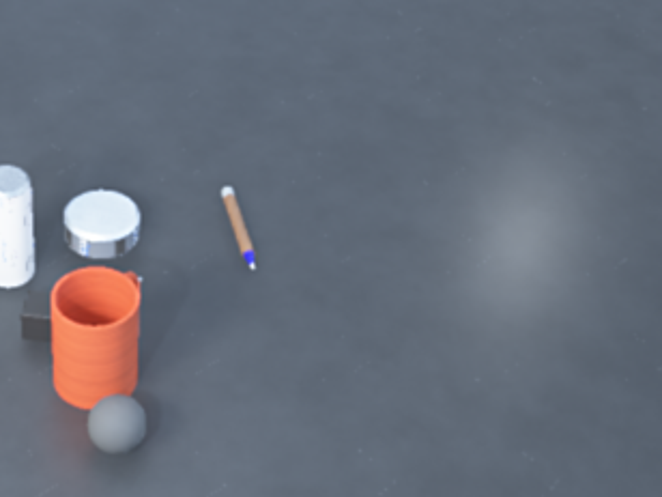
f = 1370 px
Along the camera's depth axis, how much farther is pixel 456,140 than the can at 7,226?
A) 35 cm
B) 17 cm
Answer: A
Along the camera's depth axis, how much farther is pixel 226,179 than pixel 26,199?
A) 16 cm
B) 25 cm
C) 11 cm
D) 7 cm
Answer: B
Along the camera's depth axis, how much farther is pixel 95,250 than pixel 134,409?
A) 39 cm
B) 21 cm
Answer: B
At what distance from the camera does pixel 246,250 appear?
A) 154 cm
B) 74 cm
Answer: A
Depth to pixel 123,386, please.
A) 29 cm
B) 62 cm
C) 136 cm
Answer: C
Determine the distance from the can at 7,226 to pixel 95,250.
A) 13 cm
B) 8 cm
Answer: A
